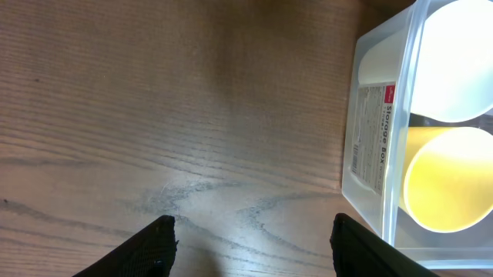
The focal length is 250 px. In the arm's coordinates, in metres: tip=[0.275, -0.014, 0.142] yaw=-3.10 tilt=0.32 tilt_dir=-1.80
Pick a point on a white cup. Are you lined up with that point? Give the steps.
White cup: pixel (452, 95)
Where the gripper would land: (233, 149)
Offset right in the picture ≈ 0.149 m
Offset up in the picture ≈ 0.053 m
Picture right, in the arm's axes = (cos(yaw), sin(yaw)) = (cos(-3.10), sin(-3.10)) = (-0.999, -0.042)
Picture up, in the arm's axes = (-sin(yaw), cos(yaw)) = (0.042, -0.999)
Move = offset right · picture right + offset up · picture up = 0.149 · (-0.999, -0.042) + 0.053 · (0.042, -0.999) = (-0.147, -0.059) m
Target = tip + move = (0.275, -0.014) + (-0.147, -0.059) = (0.128, -0.073) m
Length of the move = √((-0.147)² + (-0.059)²) = 0.158 m
Lined up (within 0.02 m)? 0.158 ≥ 0.02, so no
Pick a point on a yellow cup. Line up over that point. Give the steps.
Yellow cup: pixel (447, 176)
Where the gripper would land: (233, 149)
Offset right in the picture ≈ 0.173 m
Offset up in the picture ≈ -0.011 m
Picture right, in the arm's axes = (cos(yaw), sin(yaw)) = (cos(-3.10), sin(-3.10)) = (-0.999, -0.042)
Picture up, in the arm's axes = (-sin(yaw), cos(yaw)) = (0.042, -0.999)
Move = offset right · picture right + offset up · picture up = 0.173 · (-0.999, -0.042) + (-0.011) · (0.042, -0.999) = (-0.173, 0.004) m
Target = tip + move = (0.275, -0.014) + (-0.173, 0.004) = (0.102, -0.010) m
Length of the move = √((-0.173)² + 0.004²) = 0.173 m
Lined up before moving (within 0.02 m)? 0.173 ≥ 0.02, so no
